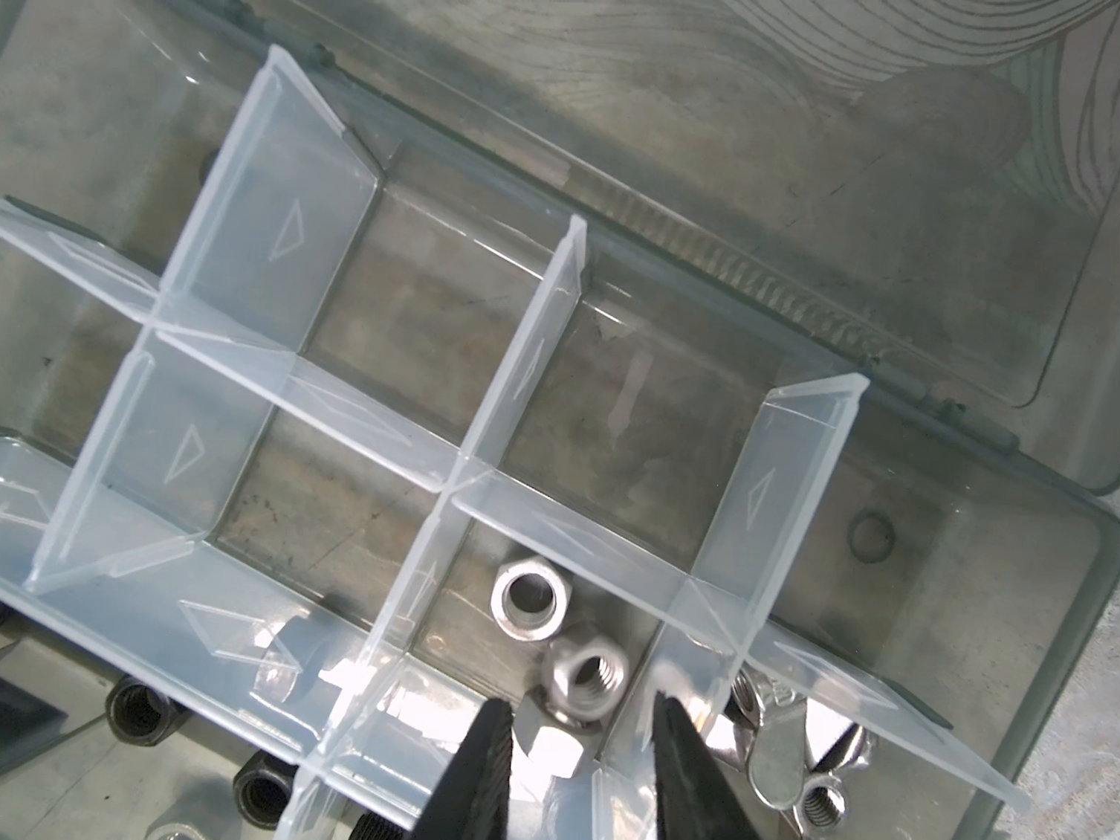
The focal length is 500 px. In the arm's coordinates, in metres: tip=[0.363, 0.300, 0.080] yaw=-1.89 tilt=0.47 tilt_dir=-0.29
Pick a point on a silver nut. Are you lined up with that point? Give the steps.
Silver nut: at (585, 661)
Spot straight below the gripper: (574, 604)
Error right in the image ≈ 0.003 m
Error up in the image ≈ -0.015 m
Image right, in the arm's axes = (cos(yaw), sin(yaw)) = (cos(-1.89), sin(-1.89)) = (-0.314, -0.949)
Image up, in the arm's axes = (-sin(yaw), cos(yaw)) = (0.949, -0.314)
Move = error right * image right + error up * image up = 0.003 * (-0.314, -0.949) + (-0.015) * (0.949, -0.314) = (-0.015, 0.002) m
Goal = tip + move = (0.363, 0.300) + (-0.015, 0.002) = (0.348, 0.302) m
Length of the move = sqrt((-0.015)^2 + 0.002^2) = 0.015 m
Lined up (within 0.02 m)? 0.015 < 0.02, so yes
